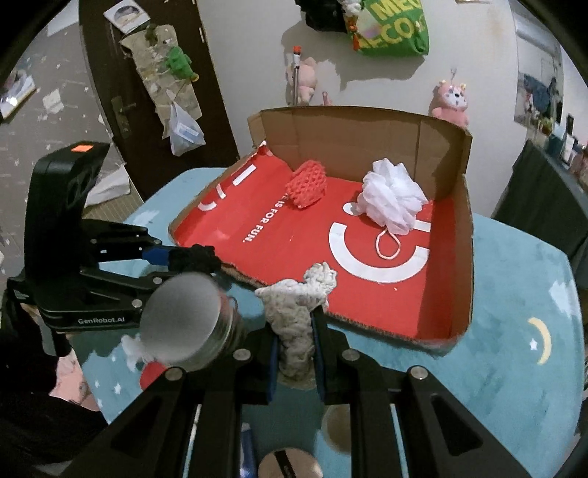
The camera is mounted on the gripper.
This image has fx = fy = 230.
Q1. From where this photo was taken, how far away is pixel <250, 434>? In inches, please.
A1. 5.8 in, roughly.

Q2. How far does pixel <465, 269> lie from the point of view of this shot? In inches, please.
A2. Around 6.5 in.

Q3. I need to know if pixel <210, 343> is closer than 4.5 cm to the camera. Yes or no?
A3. no

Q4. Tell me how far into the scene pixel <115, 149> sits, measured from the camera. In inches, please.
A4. Pixel <115, 149> sits about 29.9 in away.

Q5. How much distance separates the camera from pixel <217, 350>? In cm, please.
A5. Maybe 10.2 cm.

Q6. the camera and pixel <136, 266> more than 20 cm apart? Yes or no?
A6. yes

